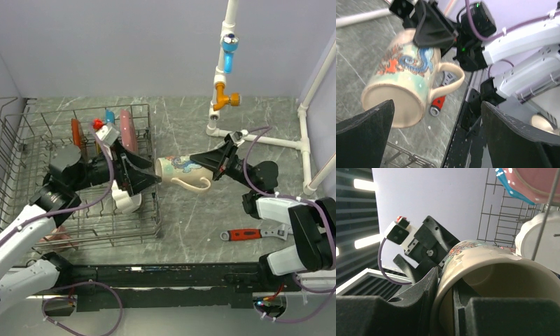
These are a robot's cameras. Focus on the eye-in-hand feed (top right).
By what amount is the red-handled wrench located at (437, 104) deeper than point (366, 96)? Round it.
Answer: 35 cm
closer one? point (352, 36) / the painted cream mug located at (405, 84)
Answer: the painted cream mug located at (405, 84)
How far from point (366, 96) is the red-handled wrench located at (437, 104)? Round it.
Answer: 36 cm
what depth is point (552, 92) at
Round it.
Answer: 91 cm
